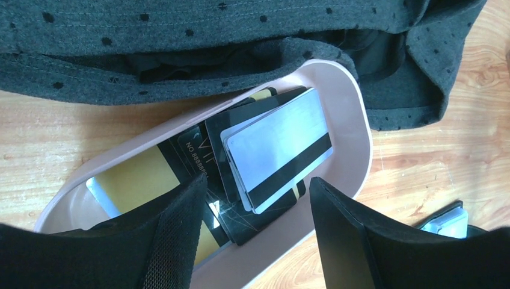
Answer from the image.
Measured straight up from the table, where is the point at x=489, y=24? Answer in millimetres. 0
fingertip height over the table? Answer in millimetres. 36
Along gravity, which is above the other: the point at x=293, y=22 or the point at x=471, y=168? point at x=293, y=22
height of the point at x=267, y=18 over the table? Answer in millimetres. 29
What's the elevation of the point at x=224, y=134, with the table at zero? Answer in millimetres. 21
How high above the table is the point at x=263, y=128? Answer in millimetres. 19
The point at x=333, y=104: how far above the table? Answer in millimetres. 22
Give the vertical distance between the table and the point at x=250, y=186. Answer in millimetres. 25
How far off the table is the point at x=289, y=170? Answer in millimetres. 19
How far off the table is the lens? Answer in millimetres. 164
